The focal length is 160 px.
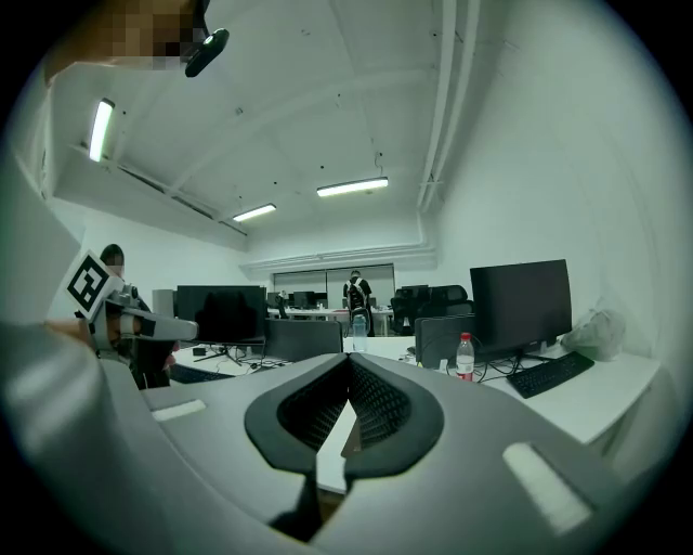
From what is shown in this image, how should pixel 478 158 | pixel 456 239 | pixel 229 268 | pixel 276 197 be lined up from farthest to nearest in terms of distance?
pixel 229 268 > pixel 276 197 > pixel 456 239 > pixel 478 158

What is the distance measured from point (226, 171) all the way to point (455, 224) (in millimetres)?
4304

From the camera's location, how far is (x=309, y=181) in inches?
121.79

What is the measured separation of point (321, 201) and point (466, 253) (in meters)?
3.198

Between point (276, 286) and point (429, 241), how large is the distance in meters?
4.468

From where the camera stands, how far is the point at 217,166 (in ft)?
7.316

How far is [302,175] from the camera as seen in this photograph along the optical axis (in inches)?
113.85

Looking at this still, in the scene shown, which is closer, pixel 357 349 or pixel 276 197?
pixel 357 349

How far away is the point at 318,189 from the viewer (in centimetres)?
253.7

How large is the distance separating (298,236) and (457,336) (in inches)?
175.32

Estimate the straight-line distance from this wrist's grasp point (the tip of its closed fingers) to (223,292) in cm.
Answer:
103.9

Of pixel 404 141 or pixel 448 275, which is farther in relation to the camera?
pixel 448 275

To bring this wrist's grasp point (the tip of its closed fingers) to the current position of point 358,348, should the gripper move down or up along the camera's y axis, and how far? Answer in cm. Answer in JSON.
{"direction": "down", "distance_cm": 41.5}

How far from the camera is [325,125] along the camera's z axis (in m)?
1.840

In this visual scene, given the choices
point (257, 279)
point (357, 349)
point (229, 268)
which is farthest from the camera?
point (257, 279)

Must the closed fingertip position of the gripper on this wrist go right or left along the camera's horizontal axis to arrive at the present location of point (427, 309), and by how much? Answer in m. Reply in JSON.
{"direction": "right", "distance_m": 0.728}

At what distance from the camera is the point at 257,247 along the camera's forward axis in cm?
487.3

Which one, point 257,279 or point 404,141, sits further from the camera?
point 257,279

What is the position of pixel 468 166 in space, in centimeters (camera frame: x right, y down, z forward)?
(155.9, -138.0, 159.2)

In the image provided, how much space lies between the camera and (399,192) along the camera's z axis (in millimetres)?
3325

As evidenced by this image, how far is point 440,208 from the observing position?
294.8cm

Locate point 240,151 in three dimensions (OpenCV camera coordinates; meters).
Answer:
(-1.782, -2.040, 2.052)

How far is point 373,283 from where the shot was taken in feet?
13.172

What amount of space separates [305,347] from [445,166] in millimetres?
3289

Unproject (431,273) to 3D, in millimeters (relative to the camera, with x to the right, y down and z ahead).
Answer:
(1943, 11, 3528)

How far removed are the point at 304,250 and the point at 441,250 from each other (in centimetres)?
337.9

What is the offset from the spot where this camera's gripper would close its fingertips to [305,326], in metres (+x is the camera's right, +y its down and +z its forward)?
(-0.220, 0.239, 0.742)
